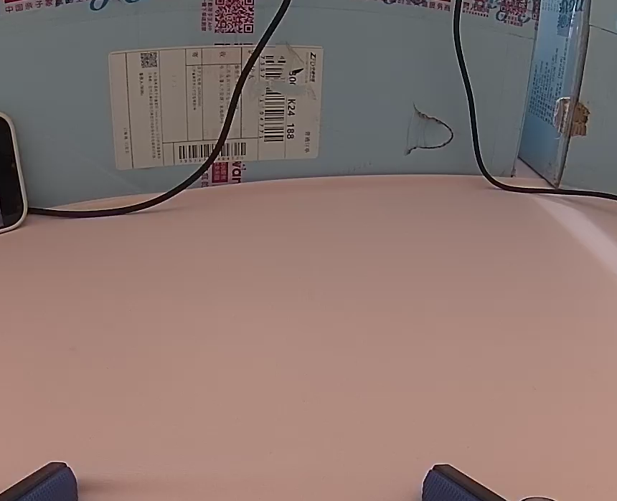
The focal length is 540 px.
Q: So how far away from us is point (115, 81) in this picture, in inches? Round it. Tell me briefly.
A: Point (115, 81) sits 11 in from the camera.
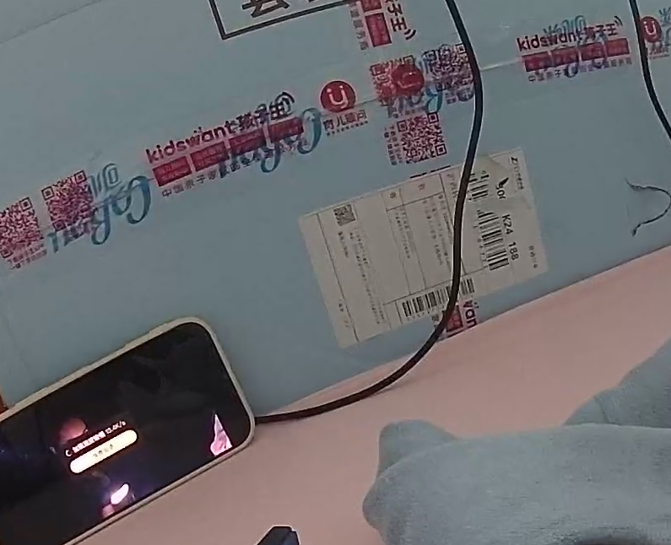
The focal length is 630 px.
Q: So how far away from us is point (295, 76) in this picture, in inches? Round it. Tell me briefly.
A: Point (295, 76) sits 12 in from the camera.
